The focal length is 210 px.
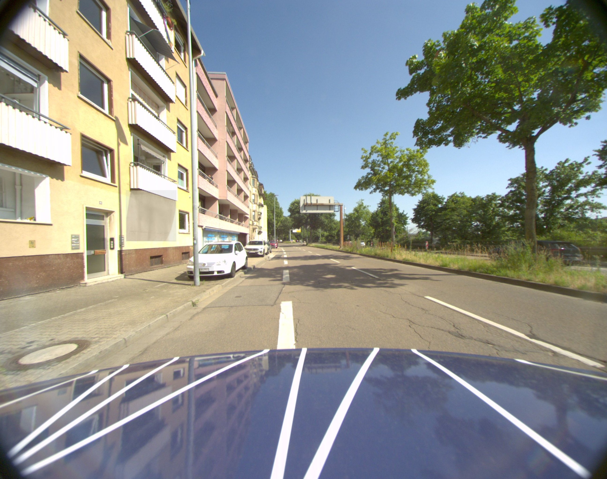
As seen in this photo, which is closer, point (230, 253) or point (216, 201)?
point (230, 253)

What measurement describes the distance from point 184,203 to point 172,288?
316 inches

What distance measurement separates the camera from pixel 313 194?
53596 mm

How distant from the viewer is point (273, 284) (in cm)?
818

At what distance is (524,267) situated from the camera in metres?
7.00

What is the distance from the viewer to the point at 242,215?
108 feet

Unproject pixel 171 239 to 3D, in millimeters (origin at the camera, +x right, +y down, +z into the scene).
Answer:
(-7617, -162, 12192)

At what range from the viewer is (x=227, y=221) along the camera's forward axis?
2368 centimetres

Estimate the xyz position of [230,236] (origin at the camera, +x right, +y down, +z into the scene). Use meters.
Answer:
(-8.51, -0.57, 24.35)

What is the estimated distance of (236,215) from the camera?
28.8 m

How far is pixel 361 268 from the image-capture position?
12.5 meters

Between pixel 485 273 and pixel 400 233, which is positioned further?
pixel 400 233

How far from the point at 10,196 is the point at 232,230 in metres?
18.8

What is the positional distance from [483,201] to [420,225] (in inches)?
339

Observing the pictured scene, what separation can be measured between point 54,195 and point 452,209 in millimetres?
33826

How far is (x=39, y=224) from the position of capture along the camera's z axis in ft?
19.9

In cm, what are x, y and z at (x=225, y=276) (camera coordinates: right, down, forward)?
(-300, 132, 808)

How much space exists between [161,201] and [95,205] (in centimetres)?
390

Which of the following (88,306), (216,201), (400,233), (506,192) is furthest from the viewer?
(400,233)

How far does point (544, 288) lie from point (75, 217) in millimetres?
14207

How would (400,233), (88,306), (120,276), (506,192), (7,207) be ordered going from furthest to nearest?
1. (400,233)
2. (506,192)
3. (120,276)
4. (7,207)
5. (88,306)

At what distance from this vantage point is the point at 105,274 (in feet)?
26.9

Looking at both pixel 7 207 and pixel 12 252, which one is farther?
pixel 7 207
